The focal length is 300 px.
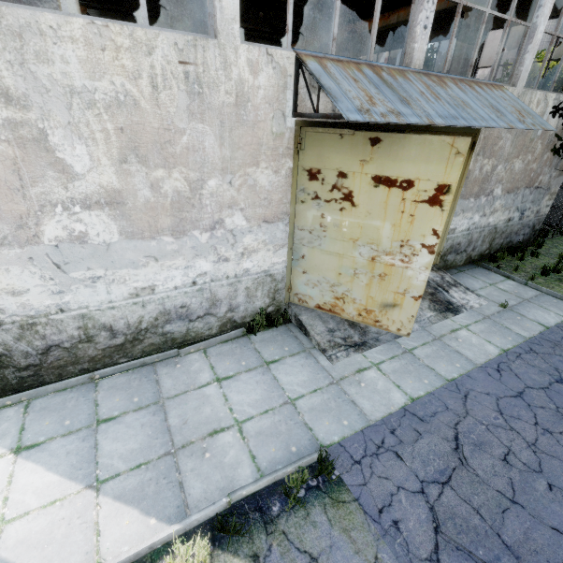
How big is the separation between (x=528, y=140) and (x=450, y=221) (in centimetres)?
360

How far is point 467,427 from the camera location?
16.5ft

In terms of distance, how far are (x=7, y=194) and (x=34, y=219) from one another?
41 centimetres

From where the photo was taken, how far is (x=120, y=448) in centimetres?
445

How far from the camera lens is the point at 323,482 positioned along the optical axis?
4.17m

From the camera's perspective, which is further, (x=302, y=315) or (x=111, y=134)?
(x=302, y=315)

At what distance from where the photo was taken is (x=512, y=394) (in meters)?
5.69

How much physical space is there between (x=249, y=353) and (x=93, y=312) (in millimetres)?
2996

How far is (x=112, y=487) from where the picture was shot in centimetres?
399

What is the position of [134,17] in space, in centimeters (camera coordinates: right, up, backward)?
(-965, 1730, -1939)

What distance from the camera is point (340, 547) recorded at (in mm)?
3548

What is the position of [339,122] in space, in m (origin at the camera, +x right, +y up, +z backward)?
(1.15, 3.15, -5.88)

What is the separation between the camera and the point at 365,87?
491cm

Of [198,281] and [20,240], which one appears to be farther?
[198,281]

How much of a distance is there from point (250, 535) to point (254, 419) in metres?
1.56

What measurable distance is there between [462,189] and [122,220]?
898 centimetres

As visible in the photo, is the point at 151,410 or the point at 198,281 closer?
the point at 151,410

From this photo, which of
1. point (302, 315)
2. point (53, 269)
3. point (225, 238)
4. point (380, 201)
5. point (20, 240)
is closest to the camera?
point (20, 240)

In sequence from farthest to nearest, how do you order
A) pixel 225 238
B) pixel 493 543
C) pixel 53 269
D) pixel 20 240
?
pixel 225 238 > pixel 53 269 > pixel 20 240 > pixel 493 543

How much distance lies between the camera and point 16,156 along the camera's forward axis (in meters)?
3.90

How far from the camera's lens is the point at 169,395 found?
210 inches

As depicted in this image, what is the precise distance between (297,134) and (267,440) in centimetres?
533

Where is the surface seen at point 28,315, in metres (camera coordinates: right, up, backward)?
(-4.06, -0.55, -4.80)
